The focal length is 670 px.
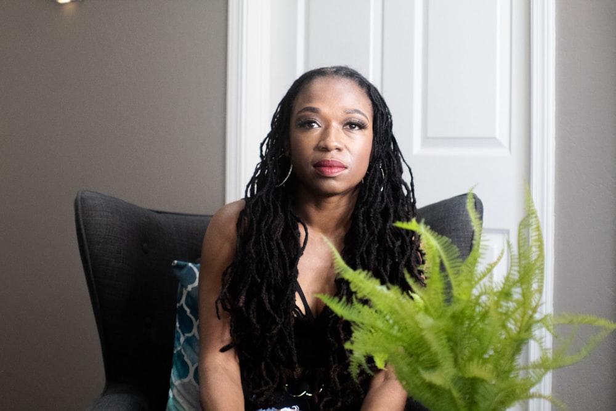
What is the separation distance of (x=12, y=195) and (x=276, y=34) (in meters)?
1.24

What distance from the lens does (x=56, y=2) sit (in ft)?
8.55

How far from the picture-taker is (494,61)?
2.08 meters

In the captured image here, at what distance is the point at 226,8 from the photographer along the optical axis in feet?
7.81

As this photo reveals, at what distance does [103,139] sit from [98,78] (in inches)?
9.3

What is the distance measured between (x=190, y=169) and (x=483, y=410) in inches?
73.6

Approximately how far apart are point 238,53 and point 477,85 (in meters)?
0.83

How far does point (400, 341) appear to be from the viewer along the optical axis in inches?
27.7

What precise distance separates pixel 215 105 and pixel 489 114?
96 centimetres

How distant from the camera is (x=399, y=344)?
71 centimetres

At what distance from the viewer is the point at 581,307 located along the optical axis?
1930mm

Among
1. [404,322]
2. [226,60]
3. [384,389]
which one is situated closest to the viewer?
[404,322]

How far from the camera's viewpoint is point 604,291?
6.26 ft

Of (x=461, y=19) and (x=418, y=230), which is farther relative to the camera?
(x=461, y=19)

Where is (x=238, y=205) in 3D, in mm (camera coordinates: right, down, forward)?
(-159, 0, 1531)

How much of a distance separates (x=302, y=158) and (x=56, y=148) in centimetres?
155

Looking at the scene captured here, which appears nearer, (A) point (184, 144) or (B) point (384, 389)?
(B) point (384, 389)

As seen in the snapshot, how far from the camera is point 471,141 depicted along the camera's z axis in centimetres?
212

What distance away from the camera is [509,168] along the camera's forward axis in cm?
207

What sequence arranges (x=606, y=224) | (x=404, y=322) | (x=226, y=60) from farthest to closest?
(x=226, y=60) > (x=606, y=224) > (x=404, y=322)

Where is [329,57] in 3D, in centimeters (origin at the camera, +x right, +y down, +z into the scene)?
(7, -52, 235)

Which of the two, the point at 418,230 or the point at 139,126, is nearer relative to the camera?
the point at 418,230

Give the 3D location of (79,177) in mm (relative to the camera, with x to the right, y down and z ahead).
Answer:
(-884, -107, 2574)
